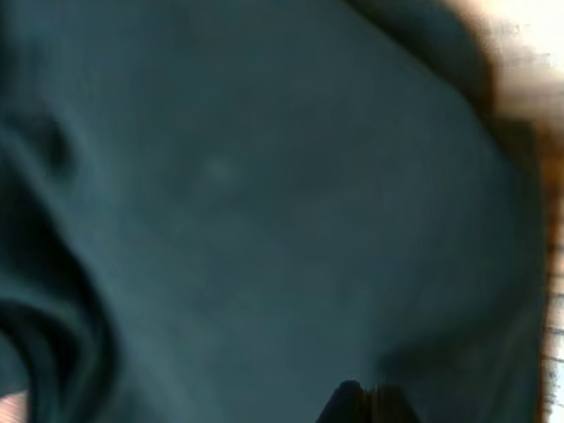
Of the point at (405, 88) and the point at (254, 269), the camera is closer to the point at (405, 88).
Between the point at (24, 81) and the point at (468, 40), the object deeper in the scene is the point at (24, 81).
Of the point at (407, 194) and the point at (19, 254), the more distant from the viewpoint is the point at (19, 254).
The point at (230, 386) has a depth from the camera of 189 millimetres.
